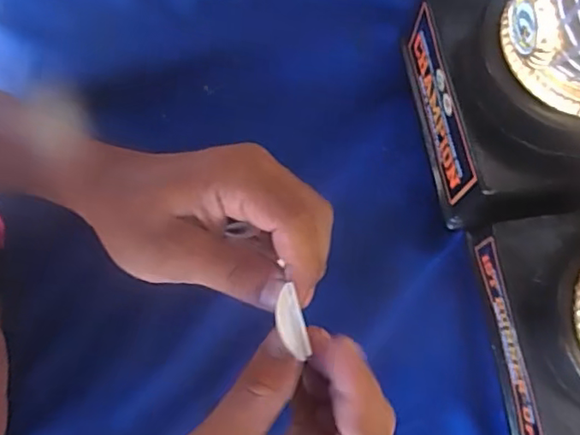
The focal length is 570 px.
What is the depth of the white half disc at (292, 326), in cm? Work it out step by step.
Edge pixels: (283, 283), (305, 361)
Real size ≈ 3.6 cm
Size in pixels = sqrt((305 - 283)^2 + (361 - 283)^2) = 81 px
Depth = focal length * real size / size in pixels = 570 * 3.6 / 81 = 25.3 cm
